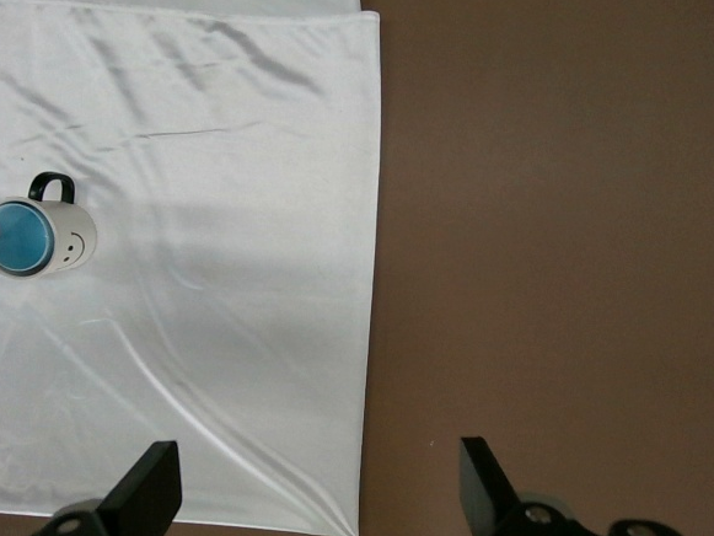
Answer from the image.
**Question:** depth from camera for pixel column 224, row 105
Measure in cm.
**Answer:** The z-distance from the camera to pixel column 224, row 105 is 58.3 centimeters.

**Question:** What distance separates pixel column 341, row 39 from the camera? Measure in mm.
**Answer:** The z-distance from the camera to pixel column 341, row 39 is 561 millimeters.

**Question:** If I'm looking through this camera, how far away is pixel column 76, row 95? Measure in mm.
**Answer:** Pixel column 76, row 95 appears at a camera distance of 591 millimeters.

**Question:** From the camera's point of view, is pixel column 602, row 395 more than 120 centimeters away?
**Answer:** No.

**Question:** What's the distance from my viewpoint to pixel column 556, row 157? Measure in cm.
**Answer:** The camera is separated from pixel column 556, row 157 by 57.1 centimeters.

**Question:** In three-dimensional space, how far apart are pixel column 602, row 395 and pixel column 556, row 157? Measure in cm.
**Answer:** Between pixel column 602, row 395 and pixel column 556, row 157, the distance is 30.6 centimeters.

